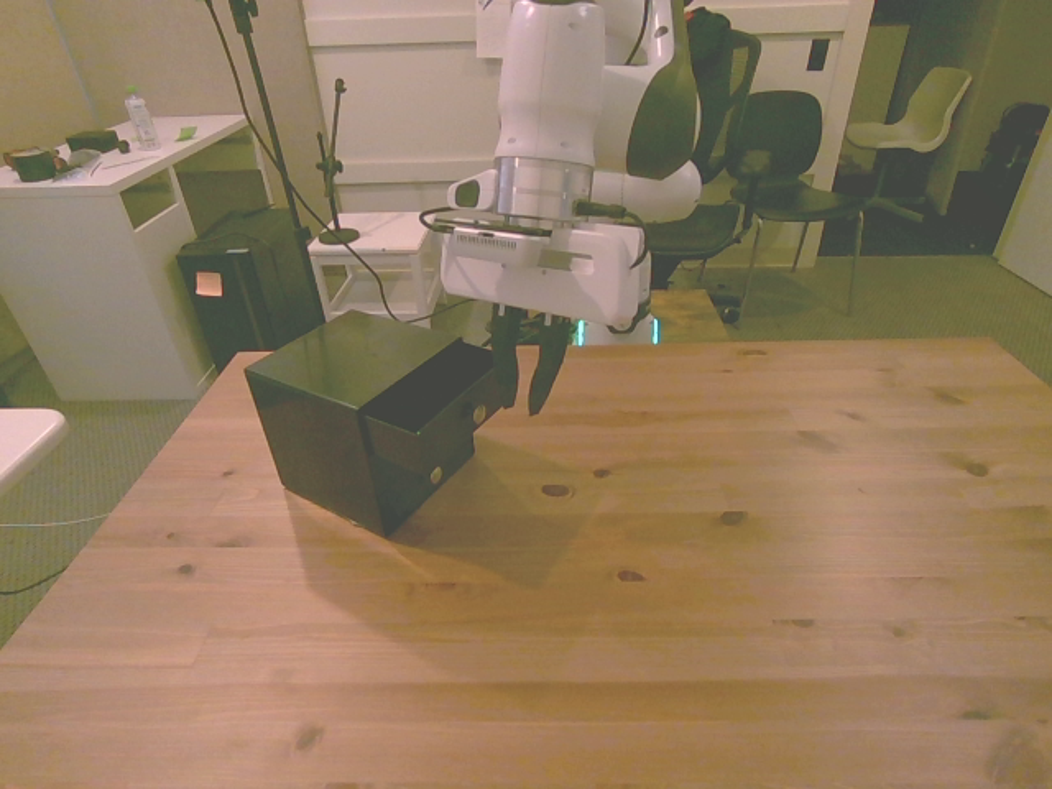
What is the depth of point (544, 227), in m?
0.54
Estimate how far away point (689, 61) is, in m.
0.61
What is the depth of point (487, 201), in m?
0.55
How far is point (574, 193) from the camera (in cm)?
52.9
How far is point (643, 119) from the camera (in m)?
0.57
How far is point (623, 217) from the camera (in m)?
0.52
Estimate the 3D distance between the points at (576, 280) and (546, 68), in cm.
16.4
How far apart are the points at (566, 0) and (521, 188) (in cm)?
14.2
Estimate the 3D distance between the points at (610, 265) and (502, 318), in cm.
12.7
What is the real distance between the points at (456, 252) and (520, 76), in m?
0.17
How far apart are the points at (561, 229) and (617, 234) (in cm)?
5.0
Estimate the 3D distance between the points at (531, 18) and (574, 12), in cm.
3.3
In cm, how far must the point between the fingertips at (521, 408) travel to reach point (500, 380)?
3.4
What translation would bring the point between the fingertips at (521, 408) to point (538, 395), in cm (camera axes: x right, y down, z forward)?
1.5, -1.3, -2.8
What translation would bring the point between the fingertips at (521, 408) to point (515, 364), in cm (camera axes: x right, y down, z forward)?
-0.6, -4.3, 0.3
